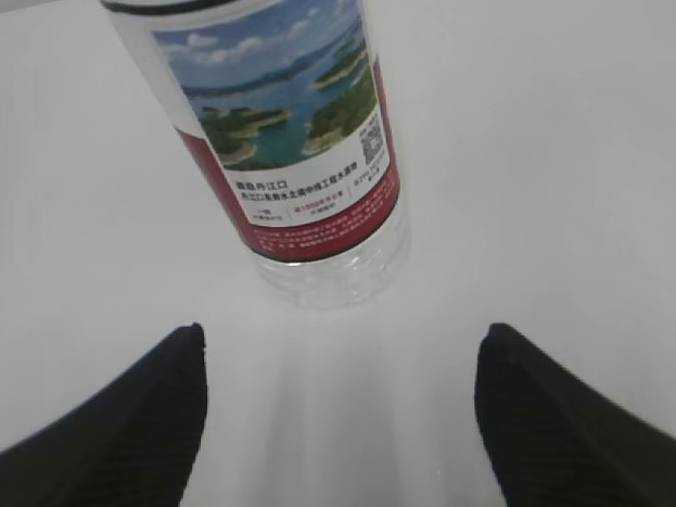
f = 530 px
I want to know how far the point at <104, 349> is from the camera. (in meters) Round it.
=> That's 0.21 m.
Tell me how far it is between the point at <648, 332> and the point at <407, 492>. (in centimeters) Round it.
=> Roughly 9 cm.
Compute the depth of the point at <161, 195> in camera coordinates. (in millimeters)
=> The point at <161, 195> sits about 253 mm away.
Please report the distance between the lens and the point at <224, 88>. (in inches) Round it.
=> Roughly 5 in from the viewpoint.
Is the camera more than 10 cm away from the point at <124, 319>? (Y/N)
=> Y
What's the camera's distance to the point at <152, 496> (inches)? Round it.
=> Approximately 3 in.
